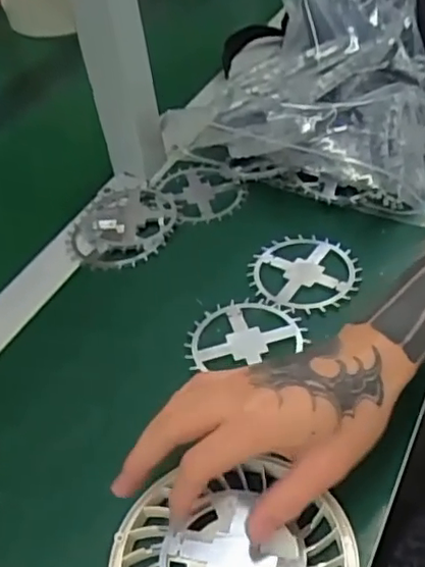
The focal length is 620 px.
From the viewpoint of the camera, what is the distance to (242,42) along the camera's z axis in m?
0.790

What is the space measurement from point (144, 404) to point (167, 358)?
4.1 centimetres

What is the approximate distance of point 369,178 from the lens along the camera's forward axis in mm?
499

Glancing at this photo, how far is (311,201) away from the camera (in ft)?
1.820

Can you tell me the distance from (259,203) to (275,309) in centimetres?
13.5

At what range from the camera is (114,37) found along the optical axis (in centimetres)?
52.5

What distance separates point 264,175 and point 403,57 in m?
0.154

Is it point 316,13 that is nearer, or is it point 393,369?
point 393,369

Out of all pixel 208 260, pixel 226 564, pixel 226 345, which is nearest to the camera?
pixel 226 564

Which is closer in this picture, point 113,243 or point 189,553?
point 189,553

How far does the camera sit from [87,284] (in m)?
0.521

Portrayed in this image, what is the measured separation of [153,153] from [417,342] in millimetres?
367

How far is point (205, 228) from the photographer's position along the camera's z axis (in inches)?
21.66

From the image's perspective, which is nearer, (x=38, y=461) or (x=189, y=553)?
(x=189, y=553)

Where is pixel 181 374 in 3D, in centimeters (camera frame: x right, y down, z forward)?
(-2.1, 6.4, 43.3)

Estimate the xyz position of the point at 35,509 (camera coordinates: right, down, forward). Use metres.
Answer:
(-0.108, 0.138, 0.375)

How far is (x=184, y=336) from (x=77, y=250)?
14.0 centimetres

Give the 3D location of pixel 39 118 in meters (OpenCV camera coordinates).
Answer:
(-0.222, -0.210, 0.849)

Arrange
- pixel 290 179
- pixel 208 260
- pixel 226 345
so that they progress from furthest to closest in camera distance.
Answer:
1. pixel 290 179
2. pixel 208 260
3. pixel 226 345

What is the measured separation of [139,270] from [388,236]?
0.697 feet

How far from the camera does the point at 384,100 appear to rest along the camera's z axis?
1.702 feet

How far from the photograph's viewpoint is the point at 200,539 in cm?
33.4

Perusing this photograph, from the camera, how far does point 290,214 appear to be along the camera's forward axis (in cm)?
54.8
